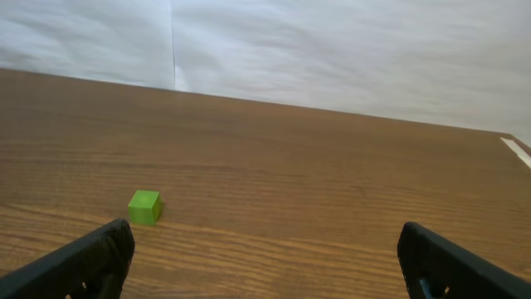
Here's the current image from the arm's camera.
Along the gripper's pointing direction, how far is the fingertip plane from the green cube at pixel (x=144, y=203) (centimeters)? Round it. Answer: 16 cm
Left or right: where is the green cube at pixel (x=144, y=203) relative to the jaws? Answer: left
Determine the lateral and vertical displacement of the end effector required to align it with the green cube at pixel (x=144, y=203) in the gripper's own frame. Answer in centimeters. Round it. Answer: left 14 cm, down 12 cm
